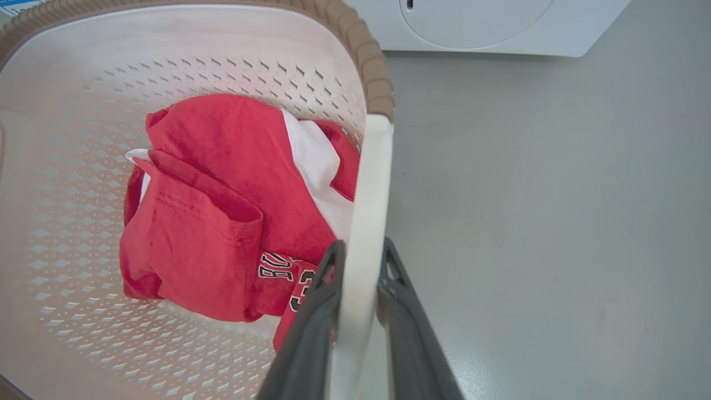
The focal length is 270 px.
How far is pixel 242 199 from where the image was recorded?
172 mm

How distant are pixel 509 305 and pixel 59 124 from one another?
35.8cm

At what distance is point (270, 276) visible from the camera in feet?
0.566

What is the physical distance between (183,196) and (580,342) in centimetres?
31.6

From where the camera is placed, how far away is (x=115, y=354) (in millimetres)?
186

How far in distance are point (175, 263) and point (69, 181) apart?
12.0 centimetres

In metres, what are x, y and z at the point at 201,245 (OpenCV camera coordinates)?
(-0.096, 0.015, 0.169)

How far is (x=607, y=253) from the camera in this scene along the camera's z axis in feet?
0.705

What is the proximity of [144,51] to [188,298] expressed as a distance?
159 millimetres

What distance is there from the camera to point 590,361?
210 millimetres

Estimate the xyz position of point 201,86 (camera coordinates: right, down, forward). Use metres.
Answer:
(-0.107, -0.093, 0.187)

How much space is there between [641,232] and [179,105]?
36.4cm

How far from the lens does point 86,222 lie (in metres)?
0.211

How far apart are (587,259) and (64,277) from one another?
1.357ft

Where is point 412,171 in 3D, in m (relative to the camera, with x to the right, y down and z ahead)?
(0.048, -0.041, 0.226)

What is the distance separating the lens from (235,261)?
0.541 feet

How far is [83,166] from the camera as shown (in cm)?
20.5

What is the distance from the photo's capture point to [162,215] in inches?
6.95
